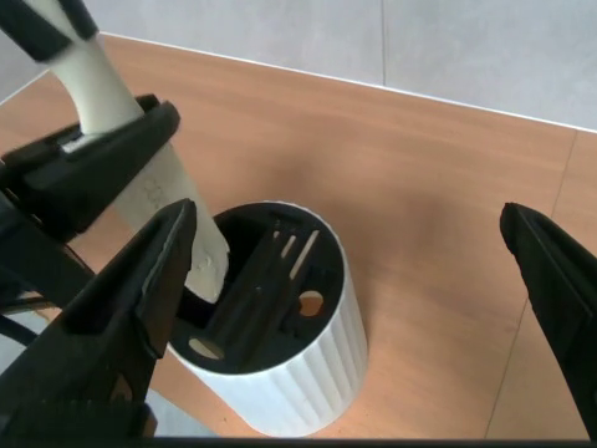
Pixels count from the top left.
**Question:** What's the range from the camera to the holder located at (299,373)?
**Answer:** about 28.2 centimeters

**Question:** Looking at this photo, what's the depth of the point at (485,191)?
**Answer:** about 55.9 centimeters

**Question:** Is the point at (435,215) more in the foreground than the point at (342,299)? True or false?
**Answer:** false

